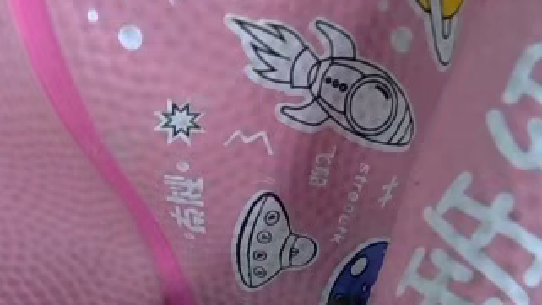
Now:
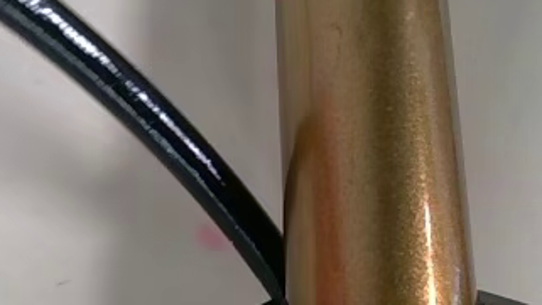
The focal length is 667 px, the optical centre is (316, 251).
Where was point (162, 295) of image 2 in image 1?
out of view
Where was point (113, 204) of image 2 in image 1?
out of view
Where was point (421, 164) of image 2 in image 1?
out of view
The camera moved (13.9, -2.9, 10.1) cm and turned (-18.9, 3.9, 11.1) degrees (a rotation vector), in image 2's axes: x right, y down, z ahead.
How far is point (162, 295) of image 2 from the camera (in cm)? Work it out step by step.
Same point in image 1: out of view, so can't triangulate
Depth by eye ≈ 11.4 cm
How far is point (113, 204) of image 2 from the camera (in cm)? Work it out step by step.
Same point in image 1: out of view, so can't triangulate
Depth by eye ≈ 11.7 cm
